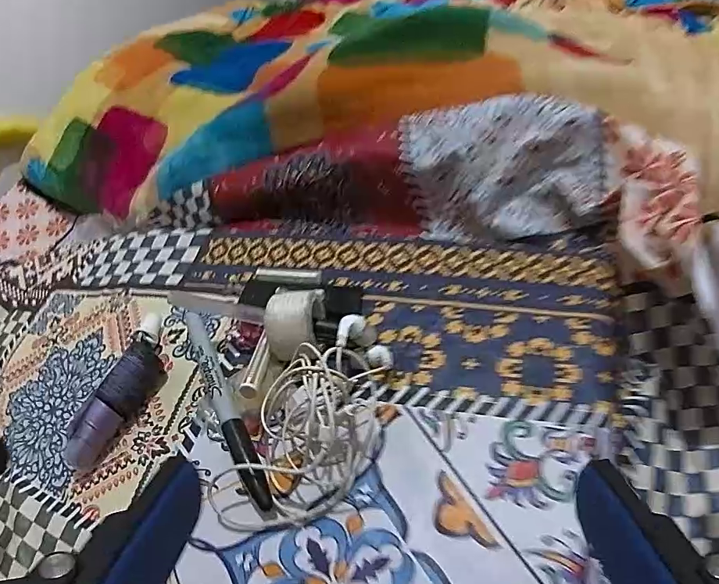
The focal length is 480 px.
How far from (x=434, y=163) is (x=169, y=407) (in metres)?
0.261

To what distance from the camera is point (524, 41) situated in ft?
1.361

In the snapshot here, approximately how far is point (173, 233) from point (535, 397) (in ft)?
1.043

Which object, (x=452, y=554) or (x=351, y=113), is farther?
(x=351, y=113)

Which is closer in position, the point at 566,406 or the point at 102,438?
the point at 566,406

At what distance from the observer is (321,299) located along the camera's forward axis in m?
0.286

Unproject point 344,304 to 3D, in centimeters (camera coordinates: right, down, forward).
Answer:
(-0.9, 0.7, 28.6)

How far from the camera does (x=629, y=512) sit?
0.251 ft

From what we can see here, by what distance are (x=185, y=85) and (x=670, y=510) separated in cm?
70.8

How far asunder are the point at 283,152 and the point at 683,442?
0.409 m

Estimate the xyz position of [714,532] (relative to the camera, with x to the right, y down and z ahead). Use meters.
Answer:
(0.208, 0.137, 0.199)

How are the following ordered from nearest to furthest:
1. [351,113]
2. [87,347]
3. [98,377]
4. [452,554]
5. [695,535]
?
1. [452,554]
2. [695,535]
3. [98,377]
4. [87,347]
5. [351,113]

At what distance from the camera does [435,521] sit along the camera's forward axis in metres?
0.191

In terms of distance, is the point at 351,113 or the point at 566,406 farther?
the point at 351,113

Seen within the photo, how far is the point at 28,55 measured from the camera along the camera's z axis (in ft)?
3.584

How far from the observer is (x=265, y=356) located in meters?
0.253

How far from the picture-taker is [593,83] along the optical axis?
34.5 cm

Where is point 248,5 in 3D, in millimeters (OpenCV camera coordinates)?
(-246, -631, 903)

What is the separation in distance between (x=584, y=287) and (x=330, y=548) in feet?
0.664

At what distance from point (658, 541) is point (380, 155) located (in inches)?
14.20

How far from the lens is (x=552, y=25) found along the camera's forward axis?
0.731 meters

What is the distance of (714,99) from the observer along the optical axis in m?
0.325

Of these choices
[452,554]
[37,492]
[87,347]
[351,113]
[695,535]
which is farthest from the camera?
[351,113]
